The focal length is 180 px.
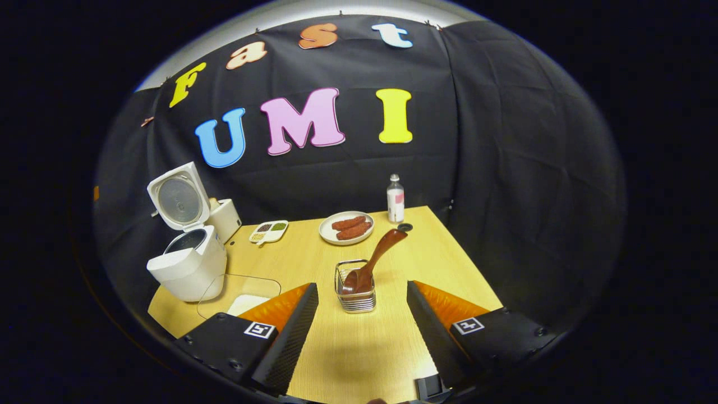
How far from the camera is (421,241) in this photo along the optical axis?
520 mm

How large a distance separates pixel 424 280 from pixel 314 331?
28.0 cm

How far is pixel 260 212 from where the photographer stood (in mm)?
853

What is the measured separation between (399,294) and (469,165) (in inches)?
29.62

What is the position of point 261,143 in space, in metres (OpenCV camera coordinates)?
(-0.451, -0.325, 0.693)

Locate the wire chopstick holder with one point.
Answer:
(356,298)

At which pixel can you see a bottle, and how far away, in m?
(395, 198), 0.592 m

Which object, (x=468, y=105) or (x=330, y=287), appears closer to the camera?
(x=330, y=287)

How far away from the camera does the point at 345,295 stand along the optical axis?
0.289 meters

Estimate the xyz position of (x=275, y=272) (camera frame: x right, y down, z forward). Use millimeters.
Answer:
(-252, 227, 464)

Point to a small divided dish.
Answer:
(269,230)

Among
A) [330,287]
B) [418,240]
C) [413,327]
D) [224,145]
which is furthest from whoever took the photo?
[224,145]

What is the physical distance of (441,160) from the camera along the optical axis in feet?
2.622

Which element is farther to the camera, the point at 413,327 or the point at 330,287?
the point at 330,287

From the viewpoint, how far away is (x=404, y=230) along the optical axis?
1.933ft

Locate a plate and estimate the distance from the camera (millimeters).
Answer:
(346,227), 645 millimeters

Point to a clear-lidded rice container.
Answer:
[241,294]

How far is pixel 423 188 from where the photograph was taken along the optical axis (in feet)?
2.795

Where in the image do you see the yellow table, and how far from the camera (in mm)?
(449,269), 390 mm

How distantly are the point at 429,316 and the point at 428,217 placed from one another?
1.968ft

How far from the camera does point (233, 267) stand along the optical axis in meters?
0.481

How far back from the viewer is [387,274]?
0.417m

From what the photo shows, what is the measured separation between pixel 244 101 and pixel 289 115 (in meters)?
0.278
